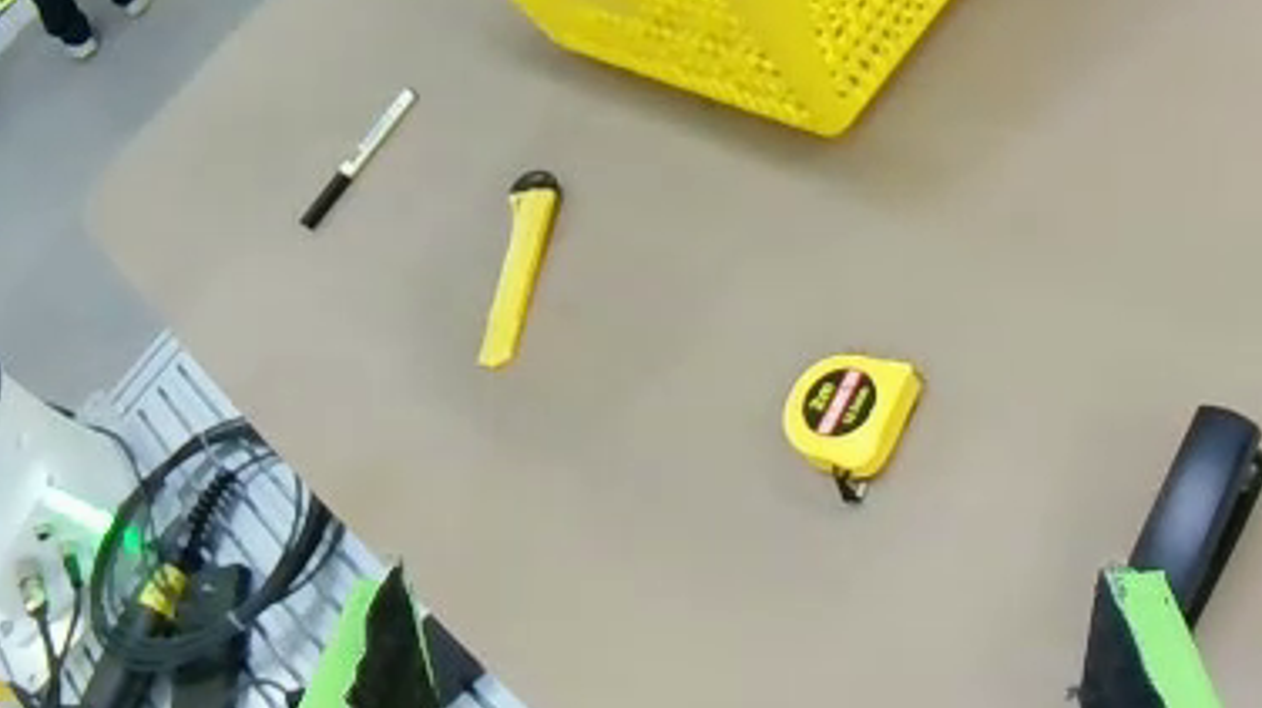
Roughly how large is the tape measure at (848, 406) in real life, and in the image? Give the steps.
Real size ≈ 5.9 cm
Edge pixels: (818, 468), (872, 360)
Size in pixels = √((872 - 818)² + (468 - 360)²) = 121 px
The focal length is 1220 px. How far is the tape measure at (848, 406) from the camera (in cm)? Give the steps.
Distance = focal length · real size / size in pixels = 1220 · 5.9 / 121 = 59.5 cm
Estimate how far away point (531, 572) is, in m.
0.679
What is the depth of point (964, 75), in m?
0.731
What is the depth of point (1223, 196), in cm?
59.3
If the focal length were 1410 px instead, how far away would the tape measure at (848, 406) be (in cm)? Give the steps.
Distance = focal length · real size / size in pixels = 1410 · 5.9 / 121 = 68.8 cm
